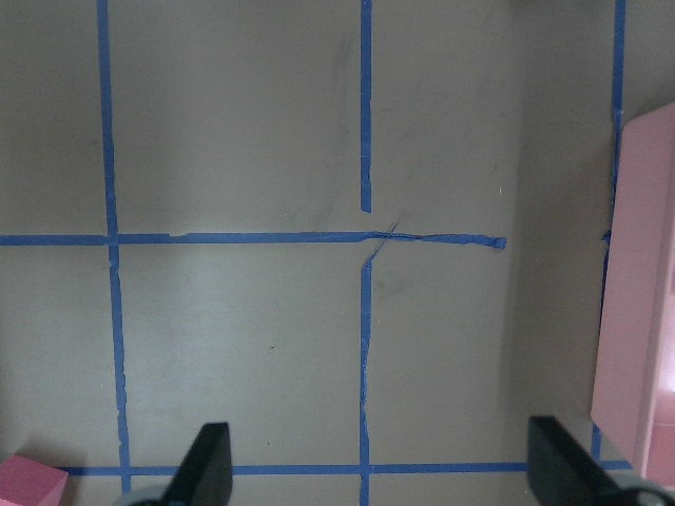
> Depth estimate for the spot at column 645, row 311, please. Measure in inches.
Looks like 16.1 inches.
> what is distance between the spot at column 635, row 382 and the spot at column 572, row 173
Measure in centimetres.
Approximately 19.5 centimetres.
